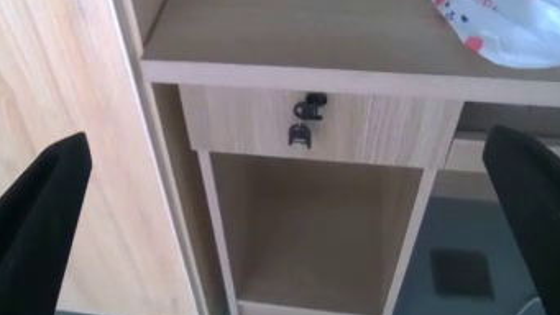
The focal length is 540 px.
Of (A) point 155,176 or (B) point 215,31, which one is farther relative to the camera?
(A) point 155,176

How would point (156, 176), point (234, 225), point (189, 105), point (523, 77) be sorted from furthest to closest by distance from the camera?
point (234, 225)
point (156, 176)
point (189, 105)
point (523, 77)

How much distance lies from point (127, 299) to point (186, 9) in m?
0.576

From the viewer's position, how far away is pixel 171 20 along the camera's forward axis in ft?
1.891

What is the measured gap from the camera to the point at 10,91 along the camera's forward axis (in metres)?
0.582

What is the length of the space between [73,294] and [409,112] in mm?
707

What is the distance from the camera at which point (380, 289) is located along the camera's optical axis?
0.994 metres

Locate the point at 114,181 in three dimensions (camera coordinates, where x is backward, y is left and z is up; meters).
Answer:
(-0.686, 0.216, -0.032)

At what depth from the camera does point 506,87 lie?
20.28 inches

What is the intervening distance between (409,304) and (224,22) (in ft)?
2.511

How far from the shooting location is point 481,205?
1.248 metres

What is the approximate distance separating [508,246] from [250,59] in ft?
2.880

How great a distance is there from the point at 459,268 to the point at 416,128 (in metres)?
0.666

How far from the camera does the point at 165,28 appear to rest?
1.857ft

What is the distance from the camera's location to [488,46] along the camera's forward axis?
20.09 inches

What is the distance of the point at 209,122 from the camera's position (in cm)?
60.5

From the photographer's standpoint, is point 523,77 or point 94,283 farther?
point 94,283

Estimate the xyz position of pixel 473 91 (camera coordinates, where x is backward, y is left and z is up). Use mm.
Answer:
(-520, -179, 61)

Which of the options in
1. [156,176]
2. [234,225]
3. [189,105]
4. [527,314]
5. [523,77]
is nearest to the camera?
[523,77]

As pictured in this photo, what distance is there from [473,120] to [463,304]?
634 millimetres

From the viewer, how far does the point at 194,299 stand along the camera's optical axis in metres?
0.916

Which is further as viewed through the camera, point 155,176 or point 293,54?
point 155,176

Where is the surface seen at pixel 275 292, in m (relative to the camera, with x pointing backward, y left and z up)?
(-1.002, 0.010, -0.255)
